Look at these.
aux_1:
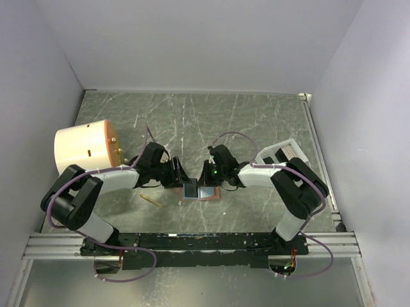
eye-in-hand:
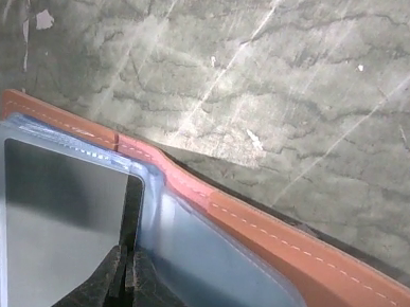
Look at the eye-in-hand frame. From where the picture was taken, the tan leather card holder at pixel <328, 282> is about 11 cm away.
